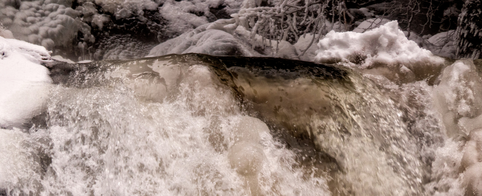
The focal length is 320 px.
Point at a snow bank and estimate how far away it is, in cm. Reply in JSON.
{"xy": [380, 53], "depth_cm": 203.3}
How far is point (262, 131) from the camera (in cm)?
159.6
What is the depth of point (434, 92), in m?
1.845
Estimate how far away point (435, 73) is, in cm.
191.8
